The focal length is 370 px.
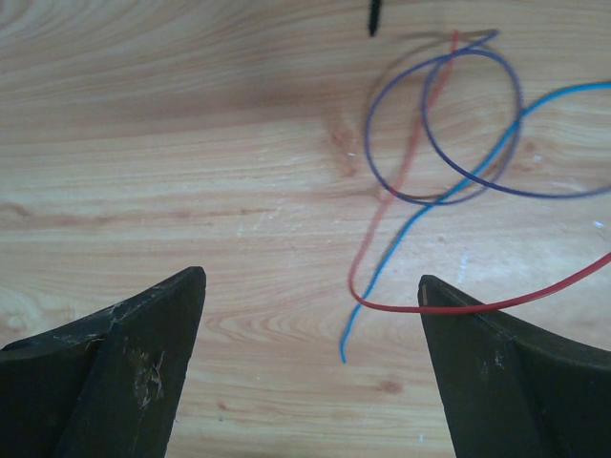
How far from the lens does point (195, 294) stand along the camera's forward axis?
140 millimetres

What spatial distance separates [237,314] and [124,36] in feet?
0.565

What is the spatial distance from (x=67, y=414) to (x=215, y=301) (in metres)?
0.181

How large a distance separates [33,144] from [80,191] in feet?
0.117

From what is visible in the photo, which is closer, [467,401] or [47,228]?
[467,401]

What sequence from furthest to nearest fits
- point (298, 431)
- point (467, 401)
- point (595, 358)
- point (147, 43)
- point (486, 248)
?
point (298, 431) > point (486, 248) > point (147, 43) > point (467, 401) > point (595, 358)

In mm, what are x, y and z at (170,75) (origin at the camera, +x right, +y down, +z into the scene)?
(-72, -80, 190)

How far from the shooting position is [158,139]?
20.5 cm

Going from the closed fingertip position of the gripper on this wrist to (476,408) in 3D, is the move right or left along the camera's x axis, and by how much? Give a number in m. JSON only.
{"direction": "right", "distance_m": 0.044}

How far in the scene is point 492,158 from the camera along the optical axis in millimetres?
187

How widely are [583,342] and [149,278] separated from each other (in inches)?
10.91

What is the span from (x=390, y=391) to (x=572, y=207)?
16.4cm

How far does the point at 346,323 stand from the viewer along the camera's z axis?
242mm

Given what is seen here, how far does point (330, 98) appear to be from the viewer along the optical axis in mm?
185

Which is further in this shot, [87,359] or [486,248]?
[486,248]

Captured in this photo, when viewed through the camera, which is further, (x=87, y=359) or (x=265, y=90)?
(x=265, y=90)

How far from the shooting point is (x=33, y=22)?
18.7 centimetres

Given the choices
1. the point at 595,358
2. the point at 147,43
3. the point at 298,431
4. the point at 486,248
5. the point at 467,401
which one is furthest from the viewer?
the point at 298,431

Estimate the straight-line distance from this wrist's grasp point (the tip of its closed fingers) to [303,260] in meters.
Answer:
0.077

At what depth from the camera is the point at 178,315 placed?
123mm

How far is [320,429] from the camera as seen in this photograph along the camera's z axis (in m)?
0.288

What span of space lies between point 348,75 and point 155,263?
16.6cm

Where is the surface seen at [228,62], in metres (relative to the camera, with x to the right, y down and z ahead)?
(-0.041, -0.084, 0.184)

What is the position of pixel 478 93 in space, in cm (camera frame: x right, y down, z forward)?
(7.9, -6.6, 17.5)

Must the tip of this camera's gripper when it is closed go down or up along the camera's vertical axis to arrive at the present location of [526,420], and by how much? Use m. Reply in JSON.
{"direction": "down", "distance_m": 0.019}

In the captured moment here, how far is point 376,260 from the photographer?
0.220m

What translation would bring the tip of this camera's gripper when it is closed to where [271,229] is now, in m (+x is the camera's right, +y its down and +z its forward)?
(-0.023, -0.020, 0.071)
